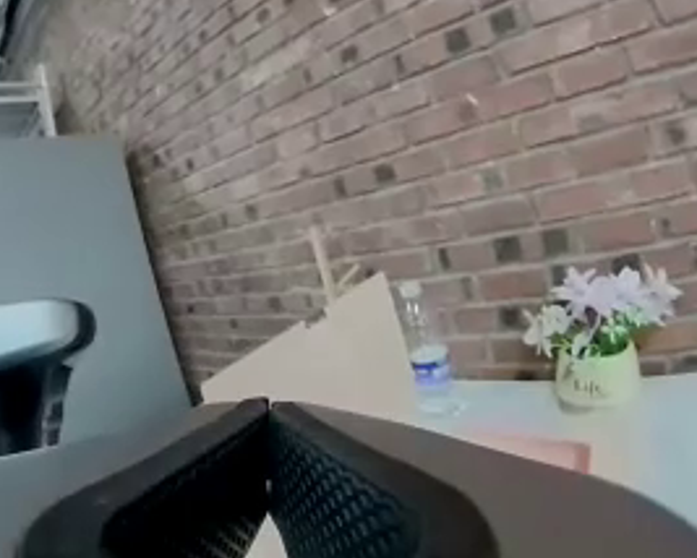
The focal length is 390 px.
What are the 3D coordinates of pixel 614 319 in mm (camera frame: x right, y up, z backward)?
(353, -62, -497)

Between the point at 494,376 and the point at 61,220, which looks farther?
the point at 61,220

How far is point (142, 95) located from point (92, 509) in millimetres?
1281

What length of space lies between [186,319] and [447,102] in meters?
0.999

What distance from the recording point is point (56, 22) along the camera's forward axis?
47.29 inches

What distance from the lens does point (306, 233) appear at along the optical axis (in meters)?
0.859

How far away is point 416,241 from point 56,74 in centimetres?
175.4

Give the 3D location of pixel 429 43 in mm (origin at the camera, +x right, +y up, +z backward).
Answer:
(153, 395, -602)

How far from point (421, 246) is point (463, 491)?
0.679 m

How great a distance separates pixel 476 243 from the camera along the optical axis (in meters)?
0.684

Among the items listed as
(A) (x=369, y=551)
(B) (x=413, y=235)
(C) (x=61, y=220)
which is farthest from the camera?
(C) (x=61, y=220)

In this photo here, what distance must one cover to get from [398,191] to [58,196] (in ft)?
2.885

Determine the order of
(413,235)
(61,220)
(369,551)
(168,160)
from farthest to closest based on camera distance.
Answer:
(168,160)
(61,220)
(413,235)
(369,551)

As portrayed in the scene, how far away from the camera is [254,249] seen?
954 millimetres

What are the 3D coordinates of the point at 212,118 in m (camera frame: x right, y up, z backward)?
(-0.339, 0.406, -0.897)

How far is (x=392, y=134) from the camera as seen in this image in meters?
0.691

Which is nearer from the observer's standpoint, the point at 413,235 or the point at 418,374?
the point at 418,374

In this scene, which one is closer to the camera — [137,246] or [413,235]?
[413,235]

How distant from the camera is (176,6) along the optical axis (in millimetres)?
840

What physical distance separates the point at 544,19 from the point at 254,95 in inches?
23.89

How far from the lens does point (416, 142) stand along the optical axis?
0.675m

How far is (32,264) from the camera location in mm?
796

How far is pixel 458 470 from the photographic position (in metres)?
0.081
